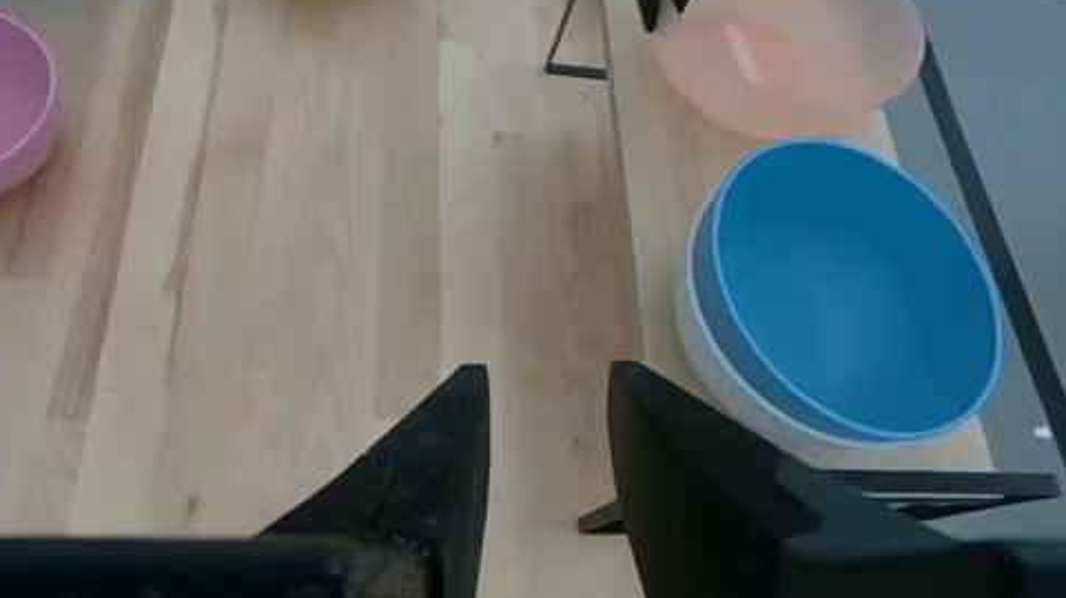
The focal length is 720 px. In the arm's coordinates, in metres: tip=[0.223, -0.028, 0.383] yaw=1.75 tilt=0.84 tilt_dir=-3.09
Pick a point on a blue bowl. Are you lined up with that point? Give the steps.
Blue bowl: pixel (843, 286)
Where the gripper would land if lowered straight down: (407, 575)
Error right in the image: about 0.219 m
Error up in the image: about 0.134 m
Image right, in the arm's axes = (cos(yaw), sin(yaw)) = (cos(1.75), sin(1.75)) = (-0.178, 0.984)
Image up, in the arm's axes = (-sin(yaw), cos(yaw)) = (-0.984, -0.178)
Move = error right * image right + error up * image up = 0.219 * (-0.178, 0.984) + 0.134 * (-0.984, -0.178) = (-0.171, 0.192) m
Target = tip + move = (0.223, -0.028) + (-0.171, 0.192) = (0.052, 0.164) m
Distance to move = sqrt((-0.171)^2 + 0.192^2) = 0.257 m
Lined up (within 0.02 m)? 0.257 >= 0.02, so no
